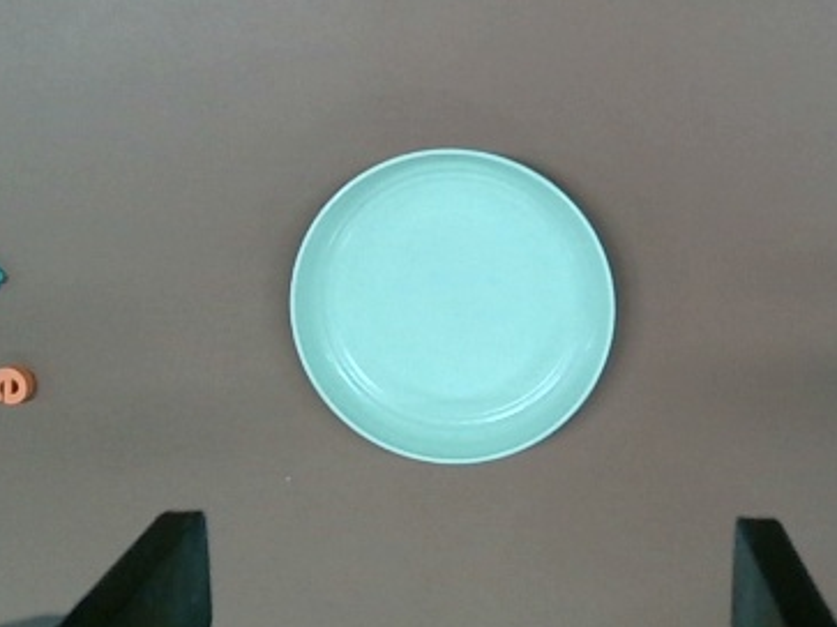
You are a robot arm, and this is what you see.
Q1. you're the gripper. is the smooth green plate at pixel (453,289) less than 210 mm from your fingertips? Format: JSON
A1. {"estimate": false}

